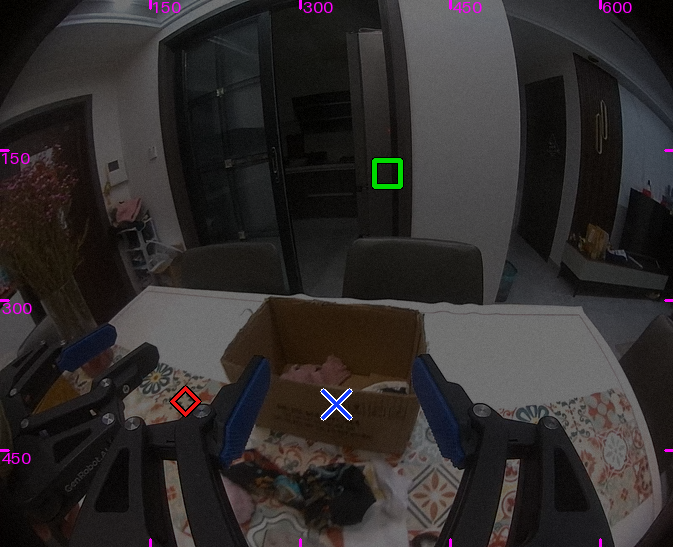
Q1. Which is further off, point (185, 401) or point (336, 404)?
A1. point (185, 401)

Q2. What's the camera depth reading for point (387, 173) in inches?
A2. 54.4

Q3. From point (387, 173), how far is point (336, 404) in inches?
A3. 55.5

